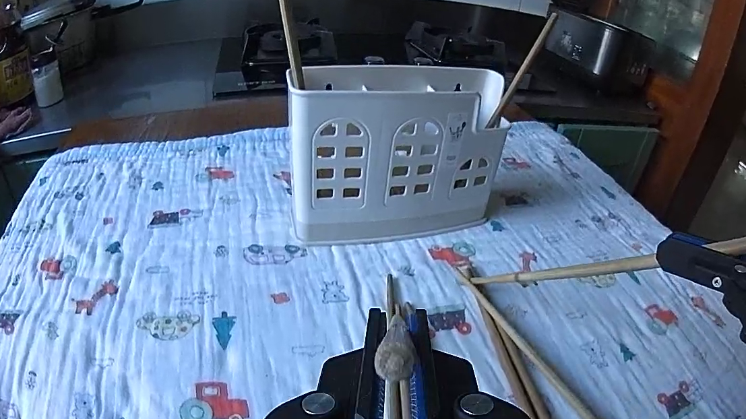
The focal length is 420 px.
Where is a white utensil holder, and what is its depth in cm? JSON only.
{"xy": [395, 153], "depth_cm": 33.0}
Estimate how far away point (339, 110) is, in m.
0.294
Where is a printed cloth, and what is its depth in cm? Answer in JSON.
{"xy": [149, 294], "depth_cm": 28.8}
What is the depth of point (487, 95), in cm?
38.6
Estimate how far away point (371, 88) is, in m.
0.351
